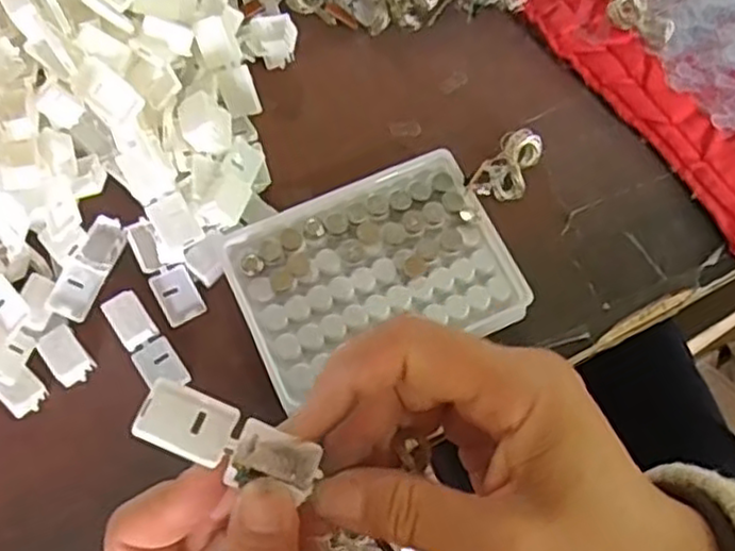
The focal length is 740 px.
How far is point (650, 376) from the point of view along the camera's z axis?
517 millimetres

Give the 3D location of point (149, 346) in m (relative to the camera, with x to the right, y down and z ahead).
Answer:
(-0.108, 0.035, 0.369)

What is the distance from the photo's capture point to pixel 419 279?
14.20 inches

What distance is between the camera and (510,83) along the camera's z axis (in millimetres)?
435

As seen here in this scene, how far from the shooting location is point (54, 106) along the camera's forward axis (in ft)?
1.11

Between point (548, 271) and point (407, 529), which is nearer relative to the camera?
point (407, 529)

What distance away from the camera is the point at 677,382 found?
515 millimetres

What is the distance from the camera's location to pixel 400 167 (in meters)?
0.39

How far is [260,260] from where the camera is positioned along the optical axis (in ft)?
1.18

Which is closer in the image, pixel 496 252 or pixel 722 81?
pixel 496 252

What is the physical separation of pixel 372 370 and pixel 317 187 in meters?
0.21

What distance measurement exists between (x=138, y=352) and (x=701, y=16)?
376 mm

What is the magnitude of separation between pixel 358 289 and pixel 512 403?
0.16 meters

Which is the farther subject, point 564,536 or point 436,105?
point 436,105

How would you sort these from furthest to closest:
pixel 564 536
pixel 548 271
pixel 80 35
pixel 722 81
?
pixel 722 81 > pixel 548 271 > pixel 80 35 > pixel 564 536

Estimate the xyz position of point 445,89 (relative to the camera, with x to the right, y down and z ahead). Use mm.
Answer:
(46, -109, 436)

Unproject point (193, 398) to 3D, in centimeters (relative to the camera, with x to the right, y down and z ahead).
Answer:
(-5.3, 3.7, 22.7)

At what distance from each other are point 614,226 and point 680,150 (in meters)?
0.06

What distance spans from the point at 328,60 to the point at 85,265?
0.18 metres

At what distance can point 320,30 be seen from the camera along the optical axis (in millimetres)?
445

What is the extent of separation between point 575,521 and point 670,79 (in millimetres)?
316

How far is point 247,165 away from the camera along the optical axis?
39.2 cm

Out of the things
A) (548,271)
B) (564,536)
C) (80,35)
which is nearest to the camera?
(564,536)
